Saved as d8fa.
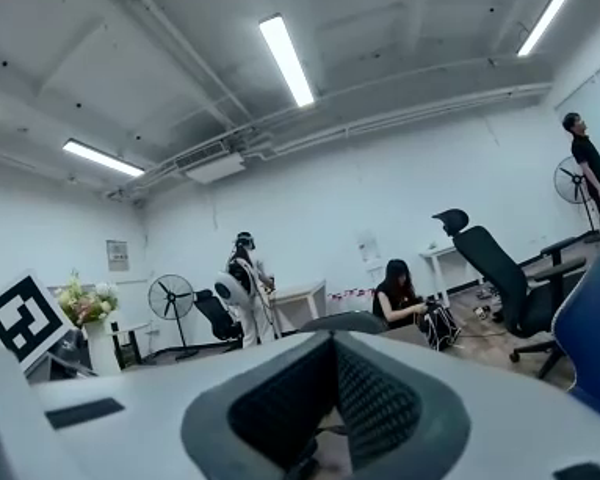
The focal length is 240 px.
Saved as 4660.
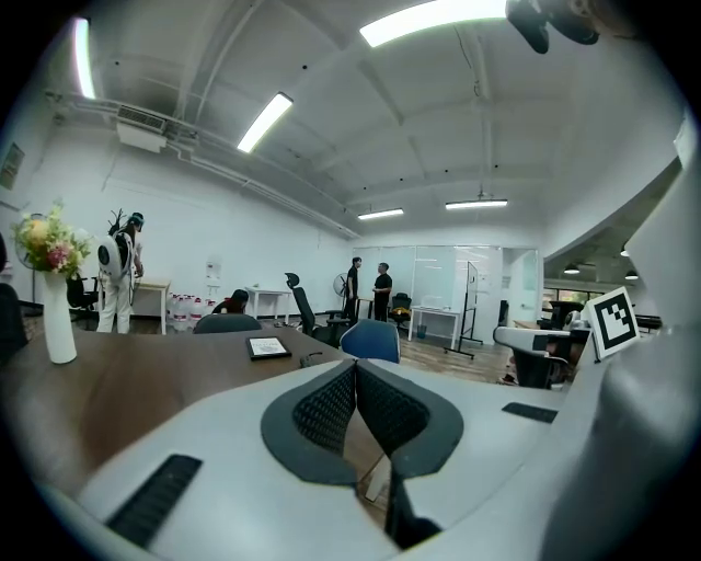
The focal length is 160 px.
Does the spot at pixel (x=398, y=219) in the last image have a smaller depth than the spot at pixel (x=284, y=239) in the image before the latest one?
Nope.

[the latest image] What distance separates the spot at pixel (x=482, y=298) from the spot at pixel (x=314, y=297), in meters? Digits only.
4.14

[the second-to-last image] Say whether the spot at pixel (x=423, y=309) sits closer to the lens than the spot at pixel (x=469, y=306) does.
Yep.

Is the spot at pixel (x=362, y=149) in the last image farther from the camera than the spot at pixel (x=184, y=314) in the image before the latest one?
Nope.

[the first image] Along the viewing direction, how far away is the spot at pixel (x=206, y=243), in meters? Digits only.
3.93

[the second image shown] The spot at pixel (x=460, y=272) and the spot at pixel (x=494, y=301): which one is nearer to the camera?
spot at pixel (x=494, y=301)

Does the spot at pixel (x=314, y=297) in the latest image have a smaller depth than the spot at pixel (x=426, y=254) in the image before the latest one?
Nope.

